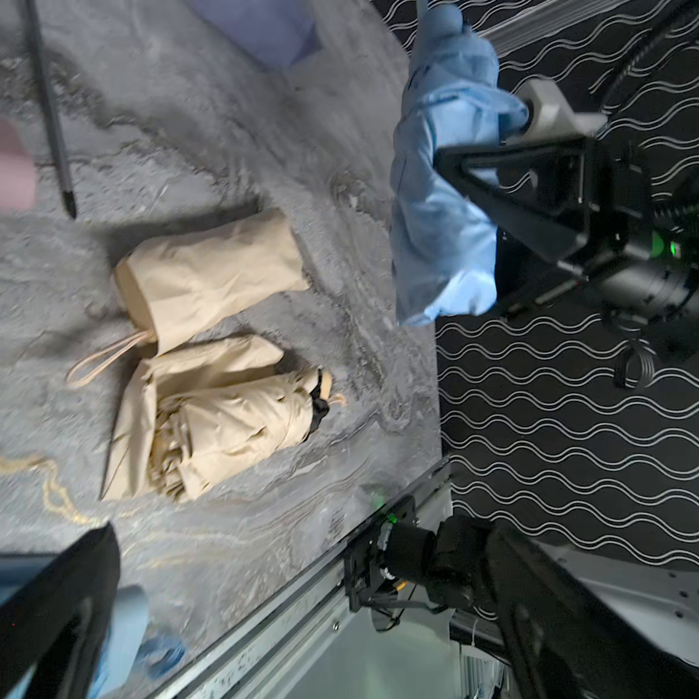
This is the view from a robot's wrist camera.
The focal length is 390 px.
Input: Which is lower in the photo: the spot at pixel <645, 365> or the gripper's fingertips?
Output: The gripper's fingertips are lower in the photo.
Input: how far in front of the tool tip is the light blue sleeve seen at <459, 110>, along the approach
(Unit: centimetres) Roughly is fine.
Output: Roughly 18 cm.
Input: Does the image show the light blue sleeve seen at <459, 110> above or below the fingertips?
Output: The light blue sleeve seen at <459, 110> appears above the fingertips in the image.
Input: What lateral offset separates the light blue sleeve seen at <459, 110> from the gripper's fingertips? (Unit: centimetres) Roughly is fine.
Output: 9 cm to the right.
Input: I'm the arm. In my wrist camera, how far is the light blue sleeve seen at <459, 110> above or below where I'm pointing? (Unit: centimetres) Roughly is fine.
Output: 9 cm up relative to the gripper axis.
